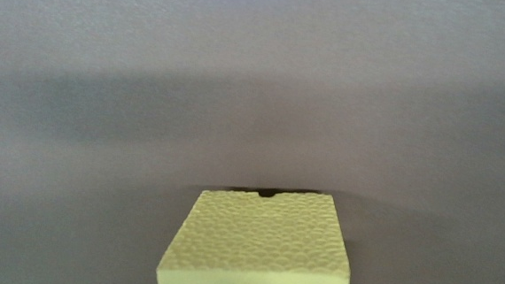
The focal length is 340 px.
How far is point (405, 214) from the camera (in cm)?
16.5
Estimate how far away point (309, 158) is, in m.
0.159
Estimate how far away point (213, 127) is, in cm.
15.7
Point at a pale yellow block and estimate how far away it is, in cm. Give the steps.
Position in the image: (246, 252)
Endpoints: (166, 251), (346, 253)
Apparent size = √((346 − 166)² + (253 − 251)²) = 180 px
Actual size ≈ 6.1 cm
Distance = focal length × actual size ÷ apparent size = 340 × 6.1 ÷ 180 = 11.5 cm
